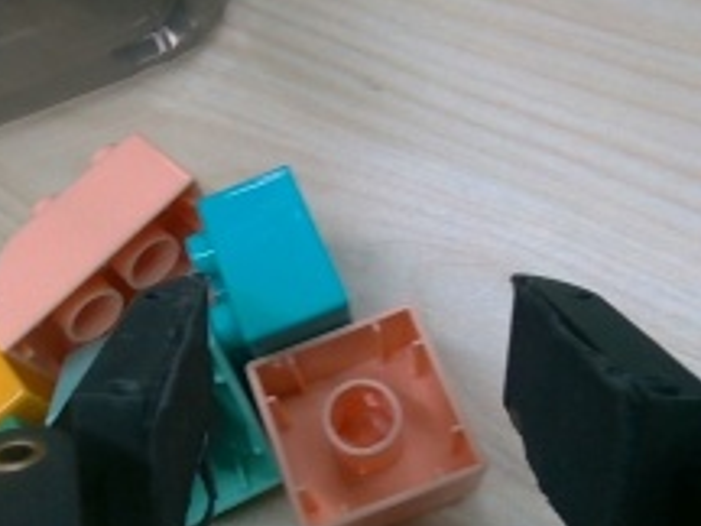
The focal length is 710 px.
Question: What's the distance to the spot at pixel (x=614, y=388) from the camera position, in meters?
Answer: Approx. 0.072 meters.

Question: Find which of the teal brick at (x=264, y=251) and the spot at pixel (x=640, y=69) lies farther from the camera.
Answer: The spot at pixel (x=640, y=69).

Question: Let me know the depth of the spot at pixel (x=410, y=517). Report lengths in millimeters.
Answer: Approx. 129 millimeters.

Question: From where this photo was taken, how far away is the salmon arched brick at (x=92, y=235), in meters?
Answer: Approx. 0.131 meters.

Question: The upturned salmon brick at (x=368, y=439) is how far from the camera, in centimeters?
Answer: Approx. 12.6 centimeters.

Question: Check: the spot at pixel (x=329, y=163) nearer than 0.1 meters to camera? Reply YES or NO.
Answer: NO.

